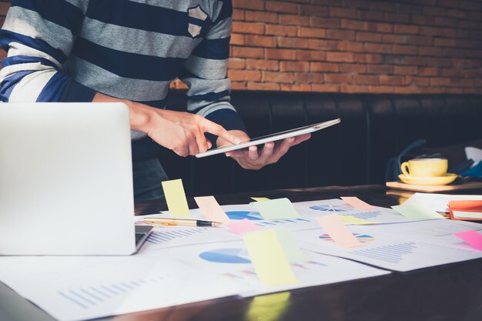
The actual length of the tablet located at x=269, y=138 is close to 0.25 metres.
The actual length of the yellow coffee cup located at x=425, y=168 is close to 0.11 metres.
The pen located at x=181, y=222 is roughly 0.01 metres across.
